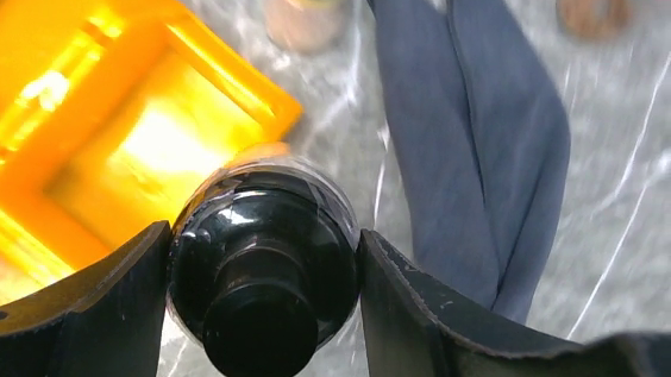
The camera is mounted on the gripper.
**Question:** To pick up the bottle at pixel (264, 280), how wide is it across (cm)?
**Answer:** 6.0 centimetres

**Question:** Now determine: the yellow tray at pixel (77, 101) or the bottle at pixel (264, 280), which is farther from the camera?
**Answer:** The yellow tray

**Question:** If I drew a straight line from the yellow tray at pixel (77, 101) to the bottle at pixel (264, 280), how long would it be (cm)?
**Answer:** 24.0 centimetres

